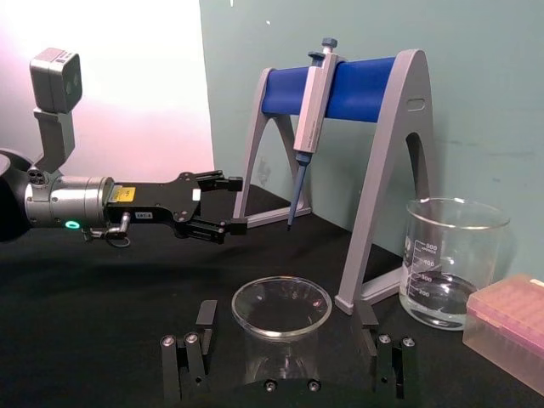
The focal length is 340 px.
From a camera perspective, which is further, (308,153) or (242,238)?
(242,238)

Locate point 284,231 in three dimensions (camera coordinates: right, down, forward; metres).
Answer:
(0.025, 0.048, 0.587)

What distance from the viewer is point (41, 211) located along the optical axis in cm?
33.3

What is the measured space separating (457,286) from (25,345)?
434mm

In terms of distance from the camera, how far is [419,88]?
0.329m

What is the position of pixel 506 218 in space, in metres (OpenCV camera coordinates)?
(0.226, 0.013, 0.317)

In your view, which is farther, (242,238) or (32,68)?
(242,238)

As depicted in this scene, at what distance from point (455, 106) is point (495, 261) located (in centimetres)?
17.9

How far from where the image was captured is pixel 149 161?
1037mm

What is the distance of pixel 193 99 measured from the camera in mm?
1033

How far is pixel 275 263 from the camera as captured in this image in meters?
0.478

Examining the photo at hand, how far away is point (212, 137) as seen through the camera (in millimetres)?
1089

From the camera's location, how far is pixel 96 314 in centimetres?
37.8

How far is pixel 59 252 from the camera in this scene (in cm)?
53.2

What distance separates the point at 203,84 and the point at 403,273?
0.874 meters

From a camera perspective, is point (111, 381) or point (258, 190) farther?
point (258, 190)

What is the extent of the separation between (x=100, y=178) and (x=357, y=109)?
290mm

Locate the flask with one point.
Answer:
(282, 327)
